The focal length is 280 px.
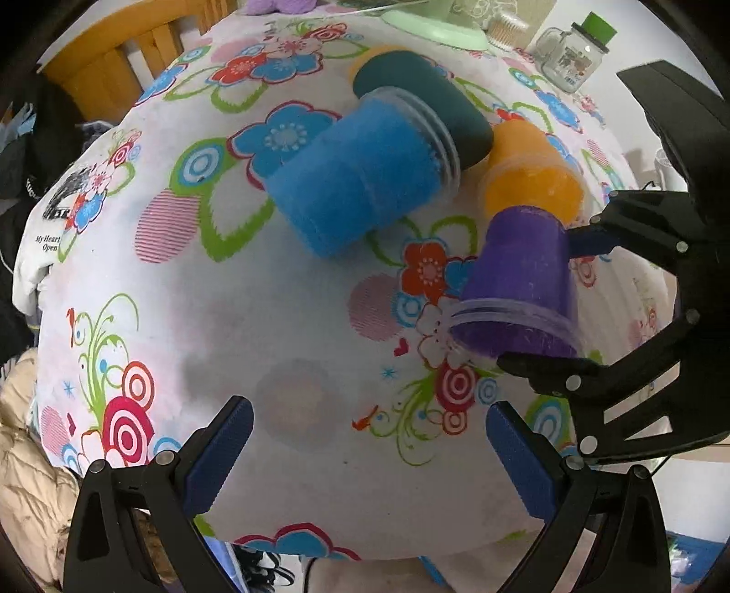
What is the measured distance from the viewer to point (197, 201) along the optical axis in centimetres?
15.3

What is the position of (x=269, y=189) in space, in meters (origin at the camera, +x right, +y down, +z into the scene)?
(-0.044, -0.057, 0.110)

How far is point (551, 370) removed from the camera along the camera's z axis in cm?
10.4

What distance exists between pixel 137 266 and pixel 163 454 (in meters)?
0.143

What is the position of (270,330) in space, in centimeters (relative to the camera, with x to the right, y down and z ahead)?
(-5.3, 0.7, 14.7)

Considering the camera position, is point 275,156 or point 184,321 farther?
point 275,156

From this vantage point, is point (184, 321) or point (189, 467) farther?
point (184, 321)

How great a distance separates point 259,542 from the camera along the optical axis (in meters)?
0.122

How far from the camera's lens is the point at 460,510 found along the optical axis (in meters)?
0.143

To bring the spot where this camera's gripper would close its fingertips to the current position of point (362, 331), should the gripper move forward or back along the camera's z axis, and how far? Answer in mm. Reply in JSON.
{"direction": "forward", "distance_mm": 24}

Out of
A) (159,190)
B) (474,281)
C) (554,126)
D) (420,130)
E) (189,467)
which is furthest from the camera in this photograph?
(554,126)

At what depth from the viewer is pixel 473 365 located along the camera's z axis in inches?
6.30

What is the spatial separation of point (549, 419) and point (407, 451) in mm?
110

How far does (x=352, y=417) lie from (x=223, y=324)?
3.51 inches

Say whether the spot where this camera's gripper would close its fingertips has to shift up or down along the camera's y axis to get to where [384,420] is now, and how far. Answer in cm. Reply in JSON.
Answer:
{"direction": "down", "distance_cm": 2.2}

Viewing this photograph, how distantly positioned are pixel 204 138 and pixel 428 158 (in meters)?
0.181

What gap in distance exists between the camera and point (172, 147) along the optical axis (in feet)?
0.516

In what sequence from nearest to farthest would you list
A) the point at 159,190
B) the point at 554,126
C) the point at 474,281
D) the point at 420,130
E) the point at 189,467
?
the point at 189,467, the point at 420,130, the point at 474,281, the point at 159,190, the point at 554,126

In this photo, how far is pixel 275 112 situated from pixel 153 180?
0.369ft

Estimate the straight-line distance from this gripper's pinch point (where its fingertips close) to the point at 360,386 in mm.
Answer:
19

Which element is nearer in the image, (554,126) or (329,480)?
(329,480)

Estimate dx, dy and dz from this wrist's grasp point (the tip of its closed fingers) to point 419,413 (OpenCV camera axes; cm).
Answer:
(3.0, 1.9, 2.0)

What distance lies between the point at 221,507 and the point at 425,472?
125mm

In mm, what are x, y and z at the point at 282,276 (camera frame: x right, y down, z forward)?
(-49, -23, 153)

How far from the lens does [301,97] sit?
7.09 inches

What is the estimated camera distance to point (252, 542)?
121mm

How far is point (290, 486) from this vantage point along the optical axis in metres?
0.133
